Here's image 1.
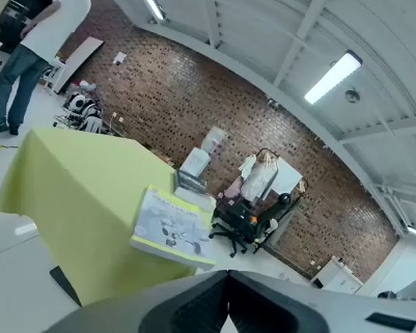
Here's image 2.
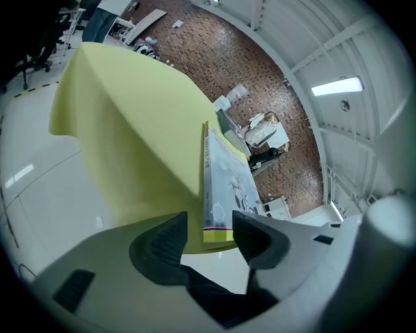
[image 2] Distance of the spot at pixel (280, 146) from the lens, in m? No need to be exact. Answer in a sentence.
The distance between the lens and the spot at pixel (280, 146) is 2.1 m.
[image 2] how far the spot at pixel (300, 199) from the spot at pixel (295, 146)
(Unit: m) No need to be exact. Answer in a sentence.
The 3D distance between the spot at pixel (300, 199) and the spot at pixel (295, 146) comes to 2.2 m.
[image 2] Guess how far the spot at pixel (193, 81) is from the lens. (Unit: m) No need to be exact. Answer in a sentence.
The spot at pixel (193, 81) has a depth from the camera of 2.2 m.
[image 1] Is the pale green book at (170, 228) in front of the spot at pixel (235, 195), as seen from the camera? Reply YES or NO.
YES.
